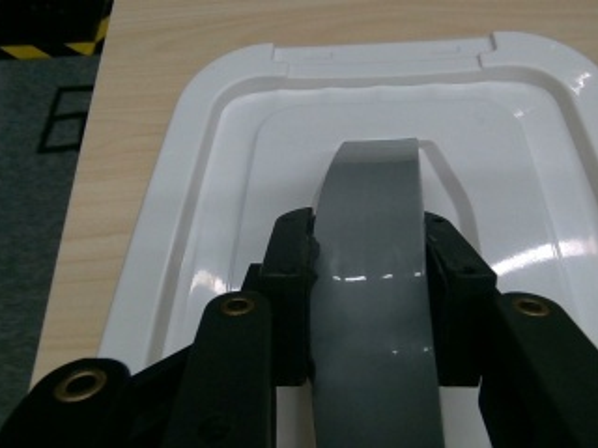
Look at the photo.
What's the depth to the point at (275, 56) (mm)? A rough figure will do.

228 mm.

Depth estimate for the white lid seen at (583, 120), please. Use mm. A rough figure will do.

198 mm.

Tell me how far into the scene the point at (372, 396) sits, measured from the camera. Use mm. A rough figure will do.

74 mm.

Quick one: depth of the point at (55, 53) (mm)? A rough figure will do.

1139 mm.

